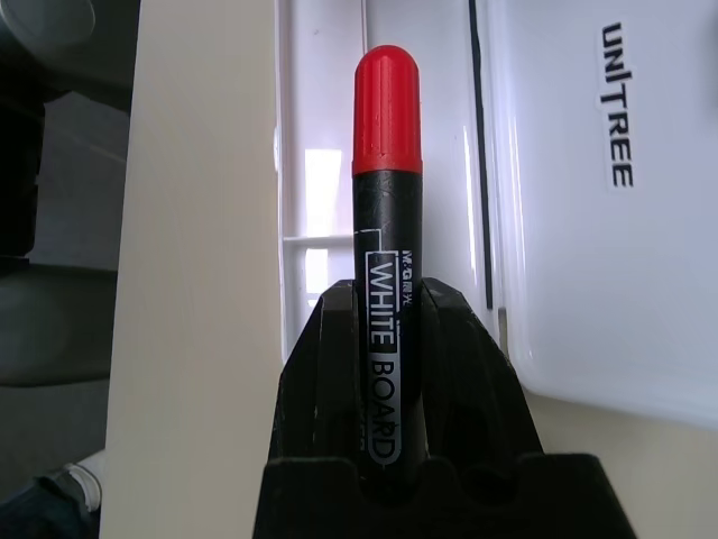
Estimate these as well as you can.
Where along the depth axis is pixel (37, 170), counting from the camera in inches? A rough figure will do. Digits only.
Answer:
14
I'm trying to figure out if pixel (393, 429) or pixel (64, 362) is closer to the camera. Which?
Answer:
pixel (393, 429)
I want to know how far pixel (244, 48) is from the camera. [inches] A rough figure will do. Digits only.
Answer:
8
Is pixel (488, 234) less than 10 inches away from where the picture was taken? (Y/N)
Answer:
Y.
Please determine how far apart pixel (244, 48) and pixel (282, 359) are. [inches] A rough figure will do. Digits only.
Answer:
5
Straight-line distance, pixel (488, 234) to pixel (539, 199) in inches? A rough figure will do. Digits only.
Answer:
1
